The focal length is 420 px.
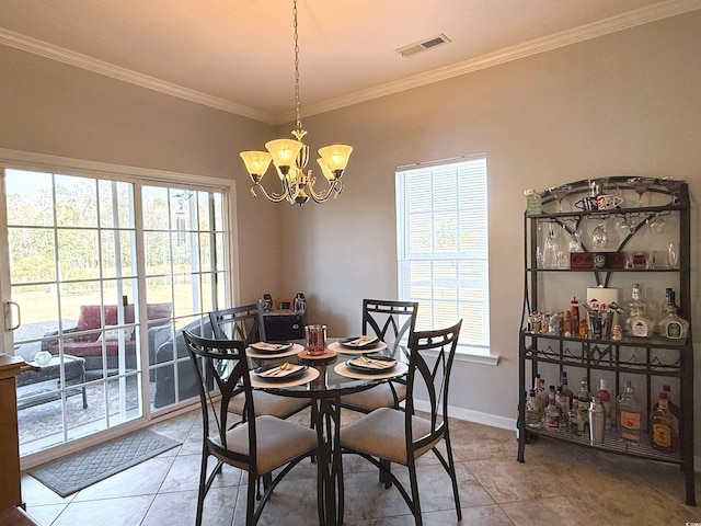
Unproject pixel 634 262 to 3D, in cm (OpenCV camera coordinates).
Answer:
(175, 0, 257)

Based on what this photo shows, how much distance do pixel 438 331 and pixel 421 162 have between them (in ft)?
6.39

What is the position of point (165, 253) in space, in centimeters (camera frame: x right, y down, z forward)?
(-162, -8, 365)

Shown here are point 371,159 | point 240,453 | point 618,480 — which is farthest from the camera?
point 371,159

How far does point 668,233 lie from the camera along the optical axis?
2.58 meters

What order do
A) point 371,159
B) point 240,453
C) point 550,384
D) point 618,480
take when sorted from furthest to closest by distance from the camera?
point 371,159, point 550,384, point 618,480, point 240,453

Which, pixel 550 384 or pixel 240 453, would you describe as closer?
pixel 240 453

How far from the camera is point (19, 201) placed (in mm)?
2805

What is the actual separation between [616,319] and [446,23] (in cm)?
215

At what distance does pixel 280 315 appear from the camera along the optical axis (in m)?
4.06

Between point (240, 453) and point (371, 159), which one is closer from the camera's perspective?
point (240, 453)

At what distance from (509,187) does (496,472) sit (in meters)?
1.98

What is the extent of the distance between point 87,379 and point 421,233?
9.51 feet

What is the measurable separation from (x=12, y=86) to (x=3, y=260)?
114 cm

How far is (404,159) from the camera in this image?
3660 mm

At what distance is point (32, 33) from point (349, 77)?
2.21m

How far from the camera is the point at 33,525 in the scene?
1260mm

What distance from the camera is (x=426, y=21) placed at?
2.66 meters

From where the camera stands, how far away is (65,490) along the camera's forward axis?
251 centimetres

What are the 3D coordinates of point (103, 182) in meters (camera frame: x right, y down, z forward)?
(-1.92, -0.63, 3.25)

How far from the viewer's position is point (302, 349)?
8.83ft

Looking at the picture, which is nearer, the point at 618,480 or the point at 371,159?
the point at 618,480

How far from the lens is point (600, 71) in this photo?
2.79 m
